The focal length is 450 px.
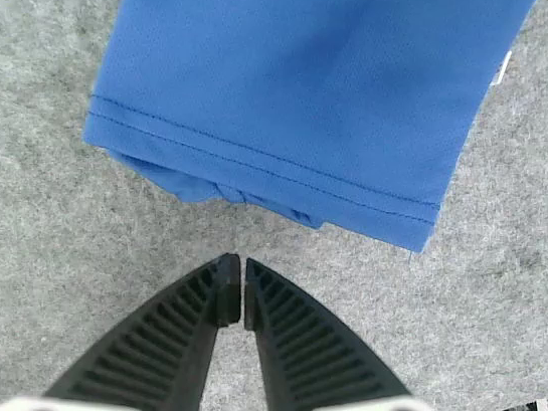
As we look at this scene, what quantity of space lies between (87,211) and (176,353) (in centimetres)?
16.7

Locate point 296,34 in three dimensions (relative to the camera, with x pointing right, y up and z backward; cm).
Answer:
(0.8, 6.5, -17.0)

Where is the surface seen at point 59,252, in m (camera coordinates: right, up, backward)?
(-0.115, -0.025, -0.245)

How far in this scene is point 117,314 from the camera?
10.15 inches

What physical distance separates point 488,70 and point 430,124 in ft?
0.086

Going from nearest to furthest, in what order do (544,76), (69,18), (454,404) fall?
(69,18) < (544,76) < (454,404)

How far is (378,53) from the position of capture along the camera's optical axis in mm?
168

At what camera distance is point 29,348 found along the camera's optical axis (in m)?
0.259

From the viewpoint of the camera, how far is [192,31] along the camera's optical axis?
0.167 m

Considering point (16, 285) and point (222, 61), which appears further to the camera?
point (16, 285)

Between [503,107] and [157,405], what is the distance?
23.3cm

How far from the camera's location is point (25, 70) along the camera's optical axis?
218mm

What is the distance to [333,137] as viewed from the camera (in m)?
0.177

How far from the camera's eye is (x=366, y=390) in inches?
3.34

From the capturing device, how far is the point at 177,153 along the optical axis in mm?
178

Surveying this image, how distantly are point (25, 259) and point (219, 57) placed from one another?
159 mm

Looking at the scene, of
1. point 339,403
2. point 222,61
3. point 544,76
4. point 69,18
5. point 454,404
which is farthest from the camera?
point 454,404

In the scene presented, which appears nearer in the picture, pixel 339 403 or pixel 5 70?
pixel 339 403

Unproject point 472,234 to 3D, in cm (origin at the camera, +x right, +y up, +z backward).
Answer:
(11.4, -1.7, -26.2)

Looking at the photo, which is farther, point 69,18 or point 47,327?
point 47,327

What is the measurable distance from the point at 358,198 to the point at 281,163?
1.33 inches

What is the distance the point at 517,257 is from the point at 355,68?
0.170 meters

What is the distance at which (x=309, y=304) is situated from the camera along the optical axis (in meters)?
0.113
